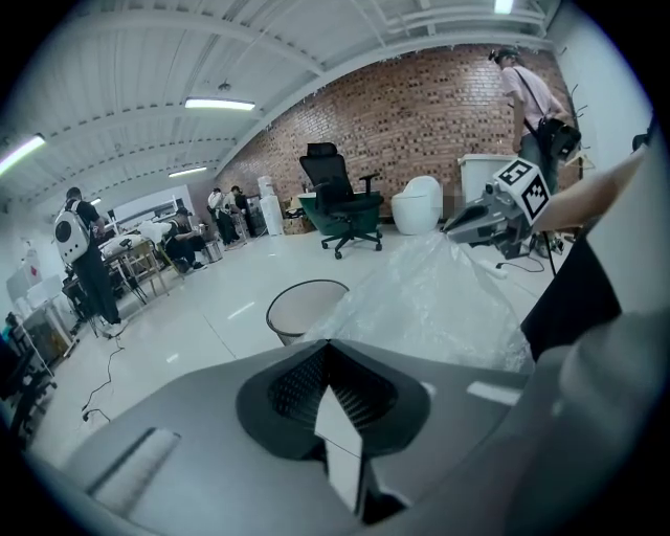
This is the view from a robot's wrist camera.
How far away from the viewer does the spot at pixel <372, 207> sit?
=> 1.26 m
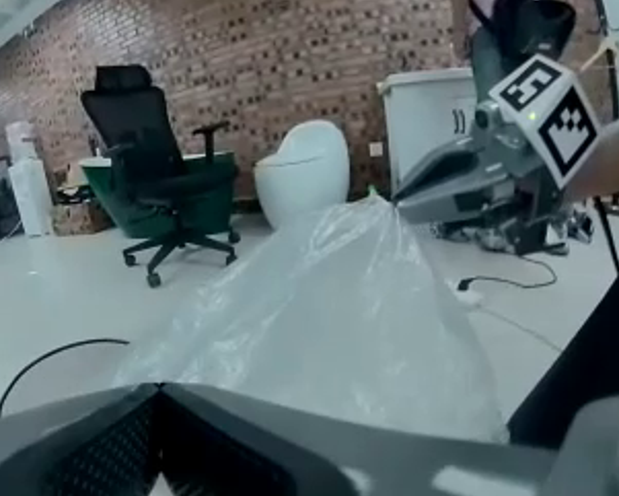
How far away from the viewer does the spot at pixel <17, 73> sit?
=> 2.11 m
